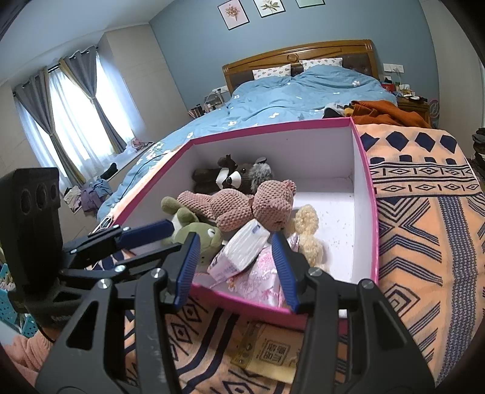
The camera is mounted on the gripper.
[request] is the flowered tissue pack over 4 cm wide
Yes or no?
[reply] No
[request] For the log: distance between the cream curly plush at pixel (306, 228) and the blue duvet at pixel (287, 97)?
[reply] 115.4 cm
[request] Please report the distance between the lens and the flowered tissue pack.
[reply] 16.2 cm
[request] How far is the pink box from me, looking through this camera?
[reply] 13.7 cm
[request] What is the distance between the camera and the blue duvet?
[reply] 109.6 cm
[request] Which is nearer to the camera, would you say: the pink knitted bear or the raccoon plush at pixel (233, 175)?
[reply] The pink knitted bear
